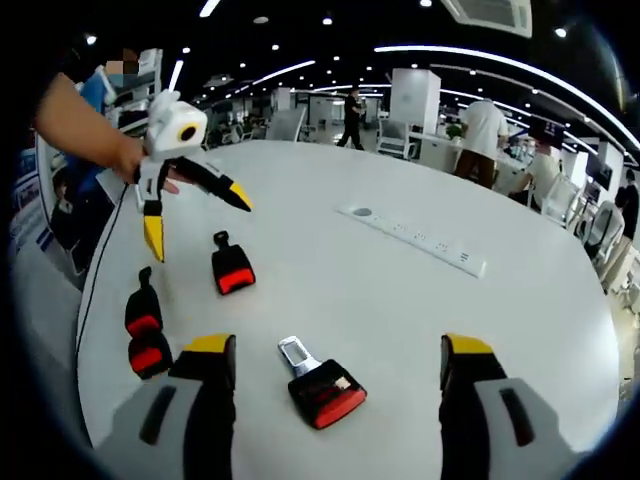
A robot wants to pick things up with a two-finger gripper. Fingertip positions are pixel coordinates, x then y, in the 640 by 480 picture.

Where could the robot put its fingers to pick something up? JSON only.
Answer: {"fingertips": [[209, 280], [256, 263]]}

